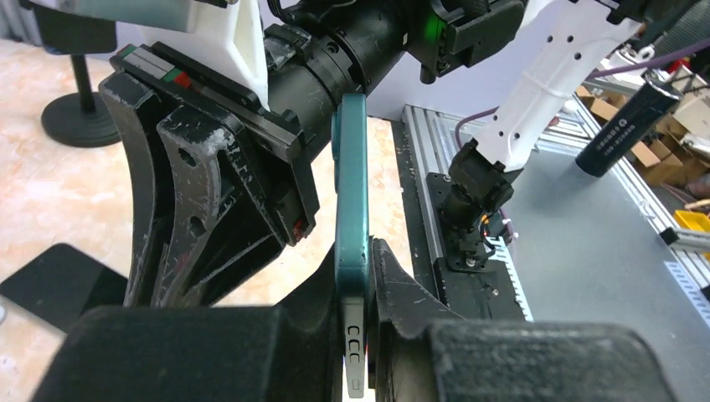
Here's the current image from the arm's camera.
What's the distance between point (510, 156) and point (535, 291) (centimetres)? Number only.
22.4
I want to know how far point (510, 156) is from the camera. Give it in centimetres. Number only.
44.9
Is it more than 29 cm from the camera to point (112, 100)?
no
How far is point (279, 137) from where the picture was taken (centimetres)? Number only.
12.1
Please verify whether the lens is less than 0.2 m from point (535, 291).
no
